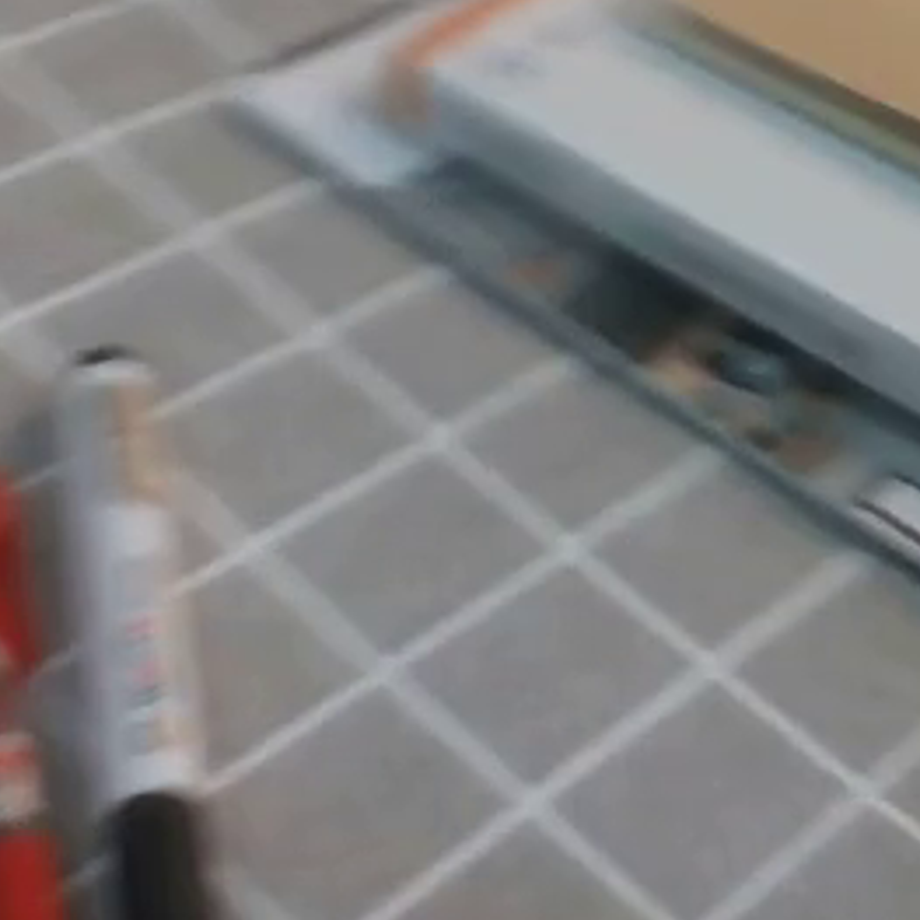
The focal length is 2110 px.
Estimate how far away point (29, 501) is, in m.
0.40
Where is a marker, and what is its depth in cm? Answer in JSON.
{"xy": [120, 529], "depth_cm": 37.9}
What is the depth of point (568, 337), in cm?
45.4
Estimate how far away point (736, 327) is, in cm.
46.5
